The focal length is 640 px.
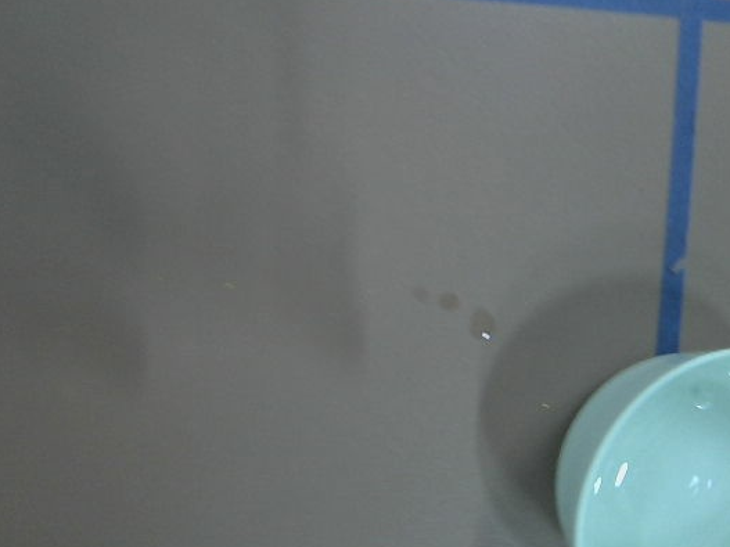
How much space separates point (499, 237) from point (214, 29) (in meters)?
0.129

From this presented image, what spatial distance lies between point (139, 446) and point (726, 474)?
0.230 metres

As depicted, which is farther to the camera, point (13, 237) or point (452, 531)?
point (452, 531)

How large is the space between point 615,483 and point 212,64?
0.222 meters

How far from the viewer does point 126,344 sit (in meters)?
0.235

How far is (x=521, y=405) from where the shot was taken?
0.822ft

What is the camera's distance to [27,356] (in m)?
0.232

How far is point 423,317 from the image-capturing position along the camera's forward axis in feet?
0.802

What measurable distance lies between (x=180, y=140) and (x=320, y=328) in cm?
8.5

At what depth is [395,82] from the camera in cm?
23.7

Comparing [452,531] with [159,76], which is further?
[452,531]

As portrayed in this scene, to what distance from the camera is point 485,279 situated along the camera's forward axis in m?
0.246

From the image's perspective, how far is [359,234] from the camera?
240 millimetres

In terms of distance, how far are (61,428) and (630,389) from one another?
0.201m

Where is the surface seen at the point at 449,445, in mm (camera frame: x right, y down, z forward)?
(33, 66, 249)

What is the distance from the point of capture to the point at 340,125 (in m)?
0.236

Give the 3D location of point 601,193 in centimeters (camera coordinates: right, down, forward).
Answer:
(9.3, -3.1, 24.7)

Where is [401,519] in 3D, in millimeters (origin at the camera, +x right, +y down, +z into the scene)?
(14, 95, 249)

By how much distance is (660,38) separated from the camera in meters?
0.245

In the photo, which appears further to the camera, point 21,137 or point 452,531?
point 452,531

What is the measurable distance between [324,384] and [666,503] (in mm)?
146
